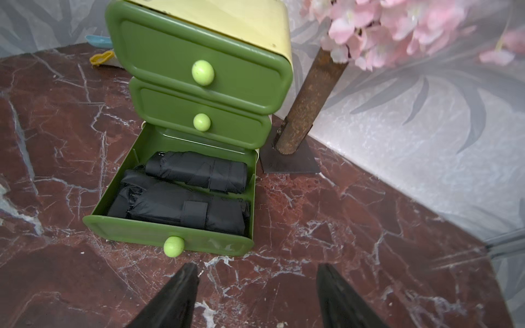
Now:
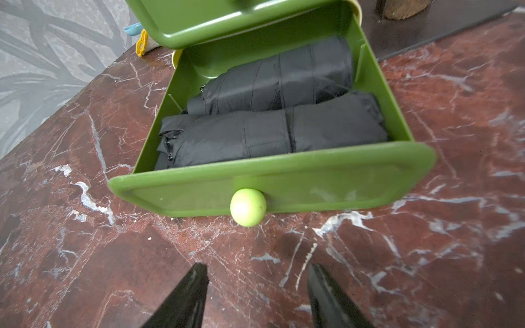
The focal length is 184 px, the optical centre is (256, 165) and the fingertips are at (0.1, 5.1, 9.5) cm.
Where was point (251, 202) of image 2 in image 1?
[177, 245]
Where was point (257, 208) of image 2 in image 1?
[179, 249]
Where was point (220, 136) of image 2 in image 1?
[170, 204]
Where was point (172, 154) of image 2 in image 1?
[134, 203]
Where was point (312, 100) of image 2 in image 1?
[224, 190]
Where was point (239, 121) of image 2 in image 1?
[183, 199]
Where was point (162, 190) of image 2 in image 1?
[119, 227]
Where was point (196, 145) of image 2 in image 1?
[153, 204]
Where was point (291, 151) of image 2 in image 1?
[204, 224]
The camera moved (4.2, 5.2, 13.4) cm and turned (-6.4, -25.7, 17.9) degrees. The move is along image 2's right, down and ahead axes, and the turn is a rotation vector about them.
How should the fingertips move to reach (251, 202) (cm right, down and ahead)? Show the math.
In image 1: (177, 245)
Lens distortion: small
With the camera's turn undone = (177, 245) rotated by (6.4, 25.7, -17.9) degrees = (286, 224)
Disparity in x = 286 - 251 = 35 px
Pixels from centre = 286 - 256 = 30 px
Depth = (focal length * move right - pixels from centre * move ahead) / disparity = (184 * 4.2 - 30 * 13.4) / 35 = (772.8 - 402) / 35 = 370.8 / 35 = 10.6 cm
Right of the camera = (x - centre x) * depth / focal length = (251 - 256) * 10.6 / 184 = -0.3 cm
Down from the camera = (y - centre y) * depth / focal length = (202 - 165) * 10.6 / 184 = 2.1 cm
Offset = (right, down, depth) - fingertips = (-0.3, 2.1, 10.6) - (0.1, 5.1, 9.5) = (-0.4, -3.0, 1.1) cm
Between the fingers? no
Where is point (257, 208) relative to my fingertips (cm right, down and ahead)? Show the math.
In image 1: (179, 249)
Lens distortion: small, but non-square pixels can throw off triangulation
Depth by eye ~ 11.4 cm
Right of the camera ~ 0.1 cm
Down from the camera ~ 2.5 cm
Offset = (right, down, depth) - fingertips = (0.1, 2.5, 11.4) - (0.1, 5.1, 9.5) = (0.0, -2.6, 1.9) cm
Between the fingers? no
